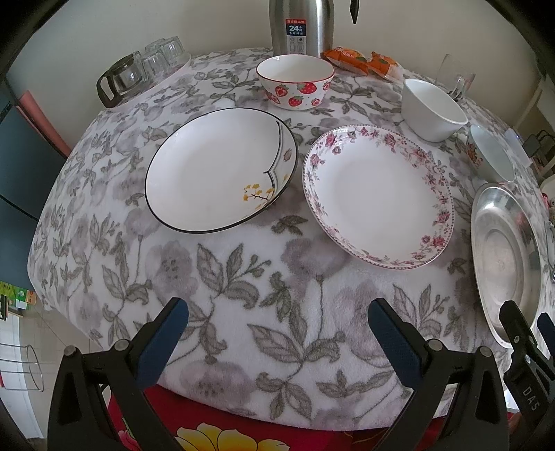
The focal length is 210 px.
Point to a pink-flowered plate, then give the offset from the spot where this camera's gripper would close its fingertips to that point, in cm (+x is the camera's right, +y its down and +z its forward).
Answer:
(377, 196), offset (11.2, -8.1, 8.3)

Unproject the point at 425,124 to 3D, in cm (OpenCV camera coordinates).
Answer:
(21.4, -16.5, 21.7)

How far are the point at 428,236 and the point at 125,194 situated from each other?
0.39m

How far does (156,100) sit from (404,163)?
0.47 meters

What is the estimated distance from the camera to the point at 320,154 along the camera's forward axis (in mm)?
221

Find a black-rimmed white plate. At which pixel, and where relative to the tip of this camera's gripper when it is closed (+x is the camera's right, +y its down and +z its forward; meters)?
[219,170], offset (-0.069, -0.117, 0.111)

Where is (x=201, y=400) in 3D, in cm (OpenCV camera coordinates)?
(-7.5, 16.2, 15.7)

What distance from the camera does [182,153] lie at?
0.812 feet

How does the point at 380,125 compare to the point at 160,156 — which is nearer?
the point at 160,156

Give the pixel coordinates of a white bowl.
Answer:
(431, 109)

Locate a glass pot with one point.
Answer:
[139, 73]

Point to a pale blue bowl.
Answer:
(488, 153)

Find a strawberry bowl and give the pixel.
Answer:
[294, 82]

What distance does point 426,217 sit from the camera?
0.20 metres

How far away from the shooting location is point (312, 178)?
210 mm

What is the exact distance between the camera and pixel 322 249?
202 mm

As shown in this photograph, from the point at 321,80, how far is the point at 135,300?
1.142ft

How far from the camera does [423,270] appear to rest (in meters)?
0.19

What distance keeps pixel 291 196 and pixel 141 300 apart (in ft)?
0.66

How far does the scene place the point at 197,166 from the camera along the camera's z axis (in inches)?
9.73

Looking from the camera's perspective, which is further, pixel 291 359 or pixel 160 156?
pixel 160 156

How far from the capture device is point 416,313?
0.565ft

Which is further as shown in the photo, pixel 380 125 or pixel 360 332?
pixel 380 125
